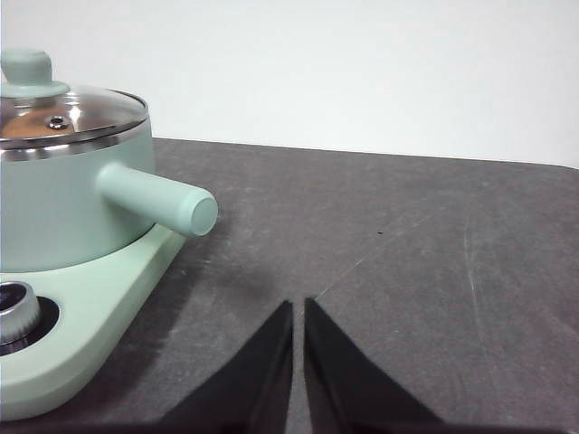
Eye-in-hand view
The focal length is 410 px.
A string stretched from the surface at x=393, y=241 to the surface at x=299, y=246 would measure 10.6 cm.
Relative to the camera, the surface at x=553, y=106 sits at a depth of 66.4 cm.
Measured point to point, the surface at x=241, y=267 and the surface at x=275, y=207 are 13.7 cm apart.
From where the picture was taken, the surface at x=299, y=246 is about 43.3 cm away.
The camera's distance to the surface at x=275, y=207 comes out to 51.3 cm.
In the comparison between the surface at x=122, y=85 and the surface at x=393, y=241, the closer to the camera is the surface at x=393, y=241.
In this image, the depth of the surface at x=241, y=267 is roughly 39.3 cm.
